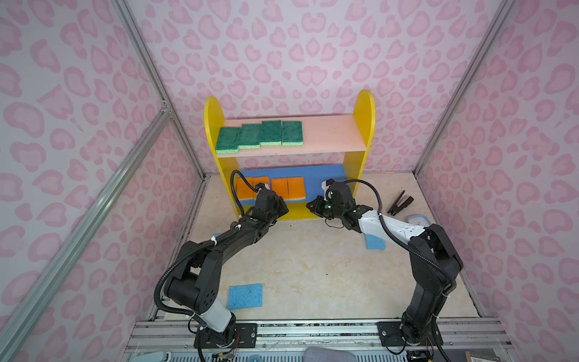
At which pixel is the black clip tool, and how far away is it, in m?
(395, 208), 1.050 m
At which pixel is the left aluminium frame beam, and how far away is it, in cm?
(153, 131), 82.6 cm
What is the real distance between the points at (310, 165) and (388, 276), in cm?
64.5
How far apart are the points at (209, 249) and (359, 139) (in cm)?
58.6
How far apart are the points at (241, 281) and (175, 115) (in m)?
0.751
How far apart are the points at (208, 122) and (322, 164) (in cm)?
67.4
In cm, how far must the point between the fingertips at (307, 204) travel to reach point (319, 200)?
11.1
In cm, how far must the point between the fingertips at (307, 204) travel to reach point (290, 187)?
11.3
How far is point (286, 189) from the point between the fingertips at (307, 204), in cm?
11.6
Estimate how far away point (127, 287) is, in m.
0.745
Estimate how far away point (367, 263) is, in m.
0.914
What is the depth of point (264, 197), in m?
0.699
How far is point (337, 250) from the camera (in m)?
0.948
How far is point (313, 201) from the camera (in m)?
0.875
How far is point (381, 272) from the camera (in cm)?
89.0
